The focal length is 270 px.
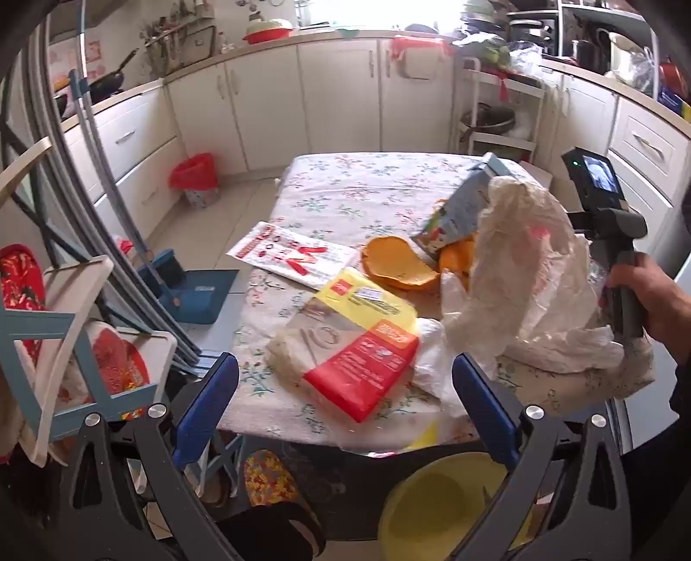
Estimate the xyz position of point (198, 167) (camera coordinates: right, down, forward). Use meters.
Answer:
(-0.716, -0.558, 1.085)

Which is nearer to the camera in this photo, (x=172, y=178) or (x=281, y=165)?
(x=172, y=178)

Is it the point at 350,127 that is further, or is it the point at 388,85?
the point at 350,127

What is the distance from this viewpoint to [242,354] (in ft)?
0.670

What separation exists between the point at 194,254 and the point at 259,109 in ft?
2.541

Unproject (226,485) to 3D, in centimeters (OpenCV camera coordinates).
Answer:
(-24.7, 43.2, 39.5)

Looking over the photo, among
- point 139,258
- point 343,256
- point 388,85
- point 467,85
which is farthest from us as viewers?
point 388,85

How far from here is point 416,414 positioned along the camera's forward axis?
166mm

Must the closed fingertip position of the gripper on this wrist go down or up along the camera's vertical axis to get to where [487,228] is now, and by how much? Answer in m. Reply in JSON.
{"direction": "up", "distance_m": 0.075}

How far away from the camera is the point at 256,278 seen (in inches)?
10.40

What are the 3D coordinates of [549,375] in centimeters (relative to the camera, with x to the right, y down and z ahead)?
(18.1, 8.3, 17.0)

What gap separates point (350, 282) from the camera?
0.238 m

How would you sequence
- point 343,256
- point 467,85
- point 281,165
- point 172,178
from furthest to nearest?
1. point 281,165
2. point 172,178
3. point 467,85
4. point 343,256

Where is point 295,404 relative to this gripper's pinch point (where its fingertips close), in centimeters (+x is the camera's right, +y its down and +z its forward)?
(-3.5, 5.5, 4.5)

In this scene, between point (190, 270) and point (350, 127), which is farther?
point (350, 127)

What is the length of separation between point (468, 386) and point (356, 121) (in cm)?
133.5

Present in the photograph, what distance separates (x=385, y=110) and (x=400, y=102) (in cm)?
8.7

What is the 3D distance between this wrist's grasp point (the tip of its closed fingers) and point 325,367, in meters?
0.058

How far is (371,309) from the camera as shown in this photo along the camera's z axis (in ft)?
0.705

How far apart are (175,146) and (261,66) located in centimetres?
64.2

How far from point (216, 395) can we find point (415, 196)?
361 mm

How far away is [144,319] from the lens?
463 mm

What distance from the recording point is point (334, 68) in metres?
0.929

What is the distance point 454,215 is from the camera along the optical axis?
0.238 metres

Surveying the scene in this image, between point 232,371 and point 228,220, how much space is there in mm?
1144

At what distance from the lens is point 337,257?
28.2 centimetres

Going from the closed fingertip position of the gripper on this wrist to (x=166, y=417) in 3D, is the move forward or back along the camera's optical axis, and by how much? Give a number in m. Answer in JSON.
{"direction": "back", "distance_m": 0.072}
